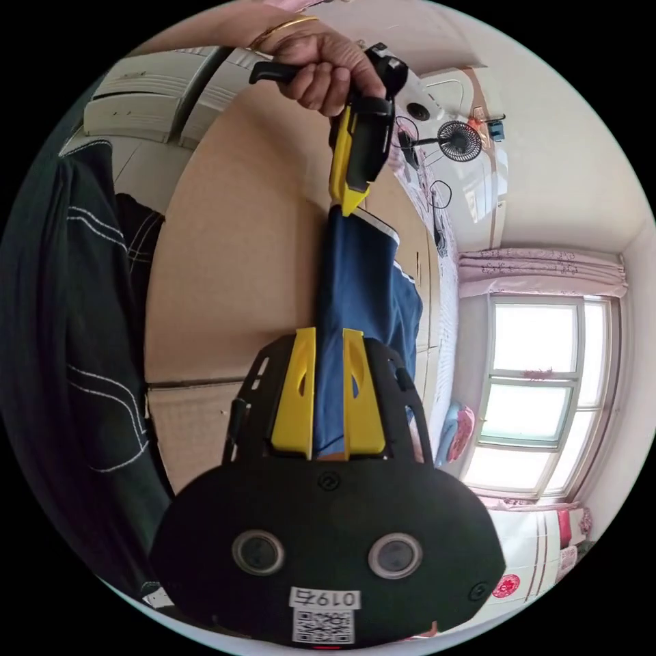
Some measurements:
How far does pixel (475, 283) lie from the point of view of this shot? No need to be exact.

Around 3.43 m.

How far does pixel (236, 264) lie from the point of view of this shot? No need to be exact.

Around 0.29 m.

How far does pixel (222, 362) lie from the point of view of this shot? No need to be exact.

Around 0.28 m.

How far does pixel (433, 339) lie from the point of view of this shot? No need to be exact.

Around 1.42 m.

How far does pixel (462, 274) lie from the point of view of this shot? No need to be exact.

Around 3.61 m.

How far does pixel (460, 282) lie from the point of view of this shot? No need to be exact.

Around 3.69 m.

